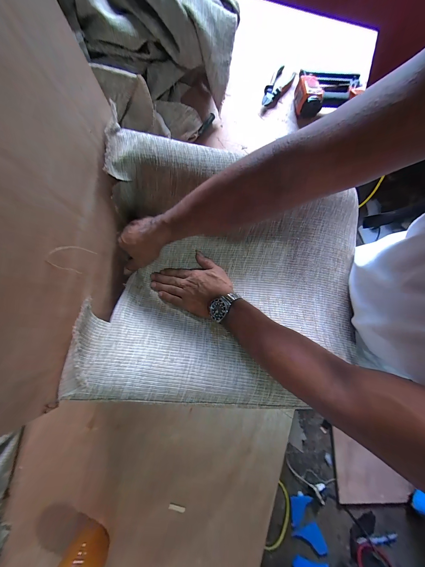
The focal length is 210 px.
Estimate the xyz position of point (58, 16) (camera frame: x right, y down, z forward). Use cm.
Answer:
(-18.4, -31.9, 24.7)

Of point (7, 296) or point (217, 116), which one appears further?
point (217, 116)

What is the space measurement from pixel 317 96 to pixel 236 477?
98.1cm

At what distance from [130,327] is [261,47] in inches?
48.63

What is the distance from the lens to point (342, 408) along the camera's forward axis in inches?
9.30

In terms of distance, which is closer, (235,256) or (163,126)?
(235,256)

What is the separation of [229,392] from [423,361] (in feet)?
0.813

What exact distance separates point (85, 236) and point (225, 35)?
1.979 feet

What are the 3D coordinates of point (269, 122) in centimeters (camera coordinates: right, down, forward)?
(17.1, -48.7, 62.5)

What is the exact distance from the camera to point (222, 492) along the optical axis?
1.462ft

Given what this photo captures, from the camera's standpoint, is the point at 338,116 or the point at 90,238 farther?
the point at 90,238

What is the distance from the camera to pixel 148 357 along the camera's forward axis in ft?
1.106

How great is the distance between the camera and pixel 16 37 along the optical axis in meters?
0.204

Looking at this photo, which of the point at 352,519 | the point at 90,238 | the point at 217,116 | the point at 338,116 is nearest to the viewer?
the point at 338,116

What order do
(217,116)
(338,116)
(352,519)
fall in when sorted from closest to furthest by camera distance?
(338,116) < (217,116) < (352,519)

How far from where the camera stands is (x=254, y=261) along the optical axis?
1.472 ft

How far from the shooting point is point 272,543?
973mm

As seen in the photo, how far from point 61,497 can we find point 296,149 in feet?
2.498

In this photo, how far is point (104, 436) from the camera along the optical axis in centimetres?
46.6

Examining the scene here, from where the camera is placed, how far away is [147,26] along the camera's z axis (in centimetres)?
47.9

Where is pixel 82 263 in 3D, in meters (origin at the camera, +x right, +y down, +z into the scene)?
(-0.199, -0.030, 0.318)

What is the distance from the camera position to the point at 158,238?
1.155 ft

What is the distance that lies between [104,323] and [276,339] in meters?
0.293
